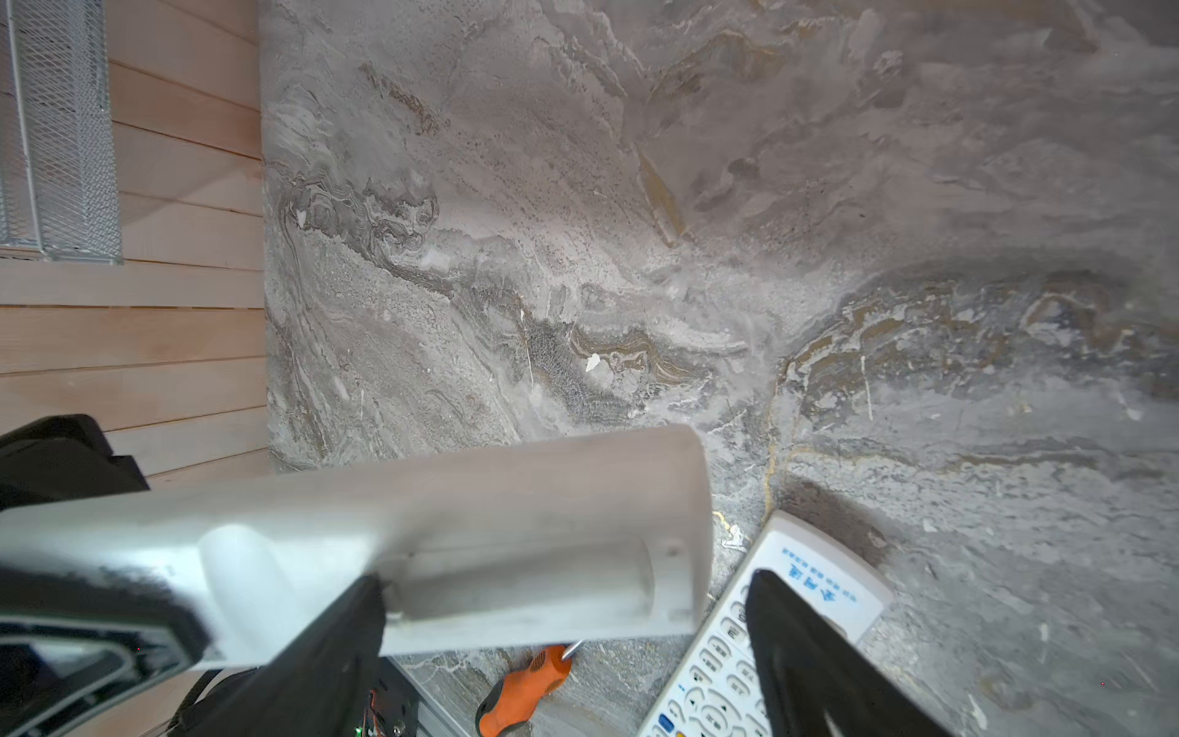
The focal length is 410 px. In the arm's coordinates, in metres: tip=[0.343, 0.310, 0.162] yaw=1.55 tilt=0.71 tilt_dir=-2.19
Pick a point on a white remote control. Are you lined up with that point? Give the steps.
White remote control: at (710, 702)
Where the gripper would land if lowered straight down: (557, 597)
Offset right in the picture ~ 0.004 m
Offset up in the picture ~ -0.122 m
Picture right, in the arm's axes = (cos(yaw), sin(yaw)) = (cos(1.55), sin(1.55)) = (0.021, 1.000)
Picture up, in the arm's axes = (-sin(yaw), cos(yaw)) = (-1.000, 0.021)
Move = offset right * picture right + offset up * picture up = 0.004 * (0.021, 1.000) + (-0.122) * (-1.000, 0.021) = (0.122, 0.001) m
Goal = tip + move = (0.343, 0.310) + (0.122, 0.001) = (0.465, 0.311) m
Length of the move = sqrt(0.122**2 + 0.001**2) = 0.122 m
Lined up (within 0.02 m)? 0.122 >= 0.02, so no
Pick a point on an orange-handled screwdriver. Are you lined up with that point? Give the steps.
Orange-handled screwdriver: at (509, 704)
Where the gripper would land if lowered straight down: (557, 597)
Offset right in the picture ~ -0.128 m
Offset up in the picture ~ -0.189 m
Picture right, in the arm's axes = (cos(yaw), sin(yaw)) = (cos(1.55), sin(1.55)) = (0.021, 1.000)
Picture up, in the arm's axes = (-sin(yaw), cos(yaw)) = (-1.000, 0.021)
Move = offset right * picture right + offset up * picture up = -0.128 * (0.021, 1.000) + (-0.189) * (-1.000, 0.021) = (0.186, -0.132) m
Goal = tip + move = (0.343, 0.310) + (0.186, -0.132) = (0.529, 0.178) m
Length of the move = sqrt(0.186**2 + (-0.132)**2) = 0.228 m
Lined up (within 0.02 m)? 0.228 >= 0.02, so no
